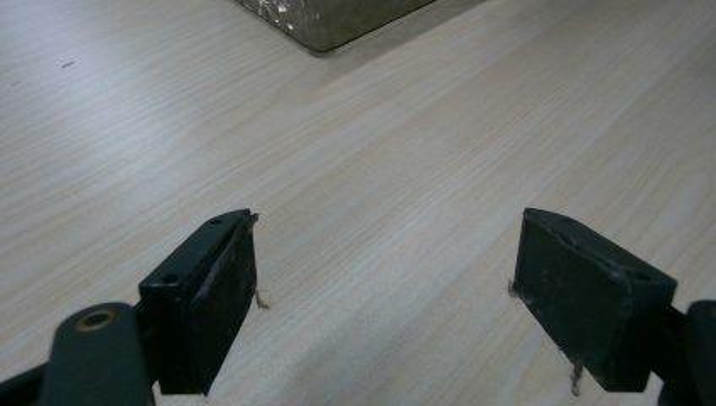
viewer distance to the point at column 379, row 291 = 14 centimeters
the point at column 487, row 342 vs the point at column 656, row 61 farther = the point at column 656, row 61
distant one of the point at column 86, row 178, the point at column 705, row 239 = the point at column 86, row 178
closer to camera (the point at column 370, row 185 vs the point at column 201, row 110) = the point at column 370, row 185
